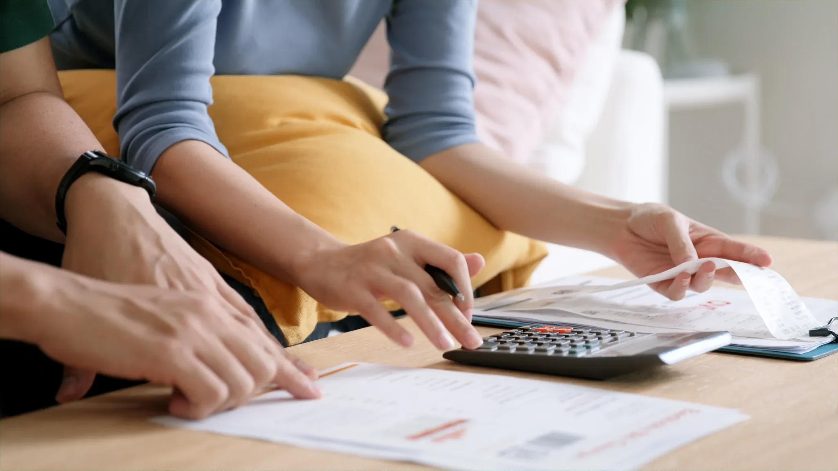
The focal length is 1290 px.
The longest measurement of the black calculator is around 0.170 m.
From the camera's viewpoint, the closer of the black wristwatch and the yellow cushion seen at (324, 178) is the black wristwatch.
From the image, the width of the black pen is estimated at 0.009 m.
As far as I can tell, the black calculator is 0.759 m from the camera.
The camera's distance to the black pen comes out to 0.790 m.
